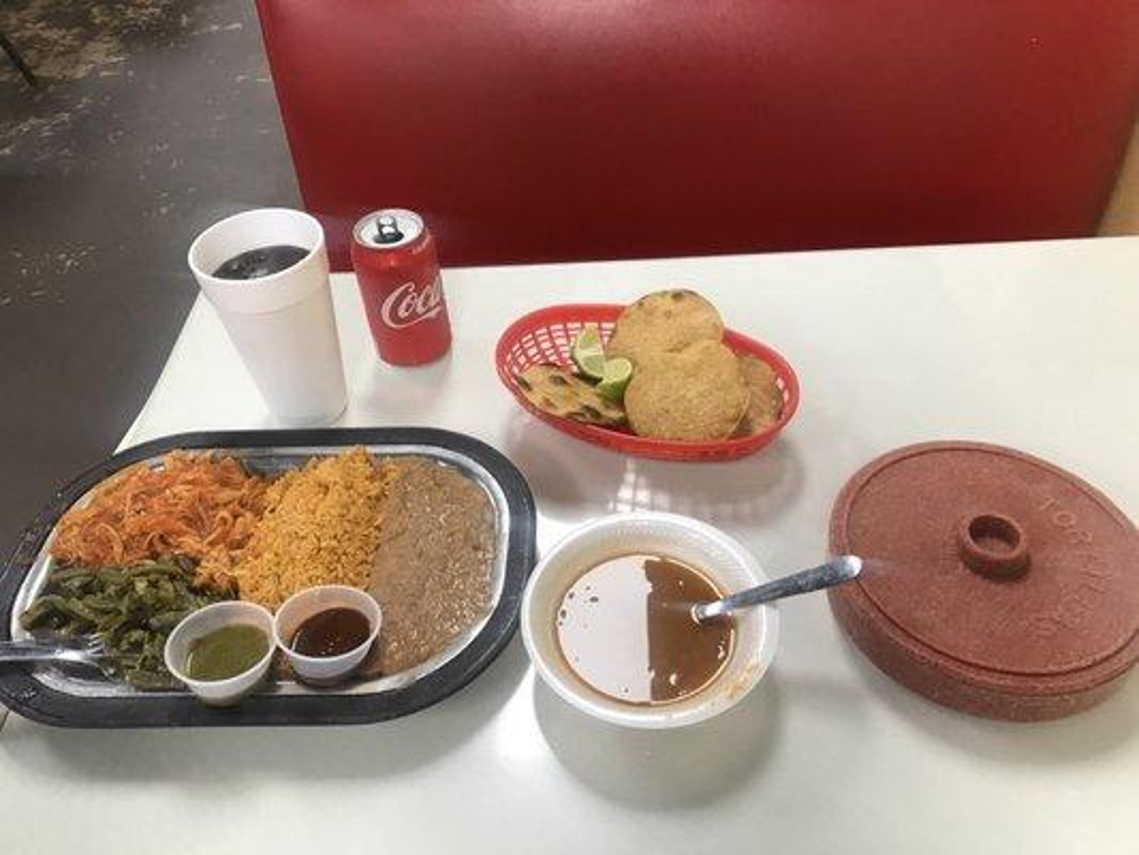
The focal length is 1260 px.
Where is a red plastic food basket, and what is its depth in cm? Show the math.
Position in the image: (556, 351)
Edge pixels: (498, 345), (783, 426)
Span in the image = sqrt((783 - 498)**2 + (426 - 345)**2) = 296 px
Physical span ~ 23.3 cm
Depth = focal length * physical span / span in the image = 1260 * 23.3 / 296 = 99.2 cm
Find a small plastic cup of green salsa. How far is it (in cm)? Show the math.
Position in the image: (223, 650)
Edge pixels: (178, 678), (272, 620)
Span in the image = sqrt((272 - 178)**2 + (678 - 620)**2) = 110 px
Physical span ~ 6.8 cm
Depth = focal length * physical span / span in the image = 1260 * 6.8 / 110 = 77.9 cm
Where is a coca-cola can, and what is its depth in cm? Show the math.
Position in the image: (400, 287)
Edge pixels: (383, 210), (419, 364)
Span in the image = sqrt((419 - 383)**2 + (364 - 210)**2) = 158 px
Physical span ~ 11.9 cm
Depth = focal length * physical span / span in the image = 1260 * 11.9 / 158 = 94.9 cm
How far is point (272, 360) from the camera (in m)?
0.906
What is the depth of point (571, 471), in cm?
92.4
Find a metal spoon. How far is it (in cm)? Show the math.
Position in the image: (783, 588)
Edge pixels: (693, 616), (860, 563)
Span in the image = sqrt((860 - 693)**2 + (616 - 563)**2) = 175 px
Physical span ~ 10.1 cm
Depth = focal length * physical span / span in the image = 1260 * 10.1 / 175 = 72.7 cm
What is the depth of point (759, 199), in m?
1.297
